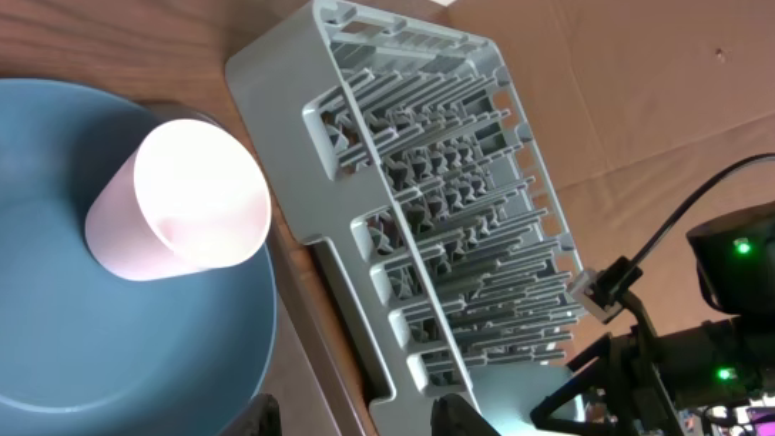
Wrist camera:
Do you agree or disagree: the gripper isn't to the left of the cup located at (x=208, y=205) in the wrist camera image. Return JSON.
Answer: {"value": "agree"}
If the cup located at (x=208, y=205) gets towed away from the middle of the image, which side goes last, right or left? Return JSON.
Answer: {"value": "right"}
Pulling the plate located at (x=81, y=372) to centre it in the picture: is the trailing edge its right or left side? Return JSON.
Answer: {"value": "left"}
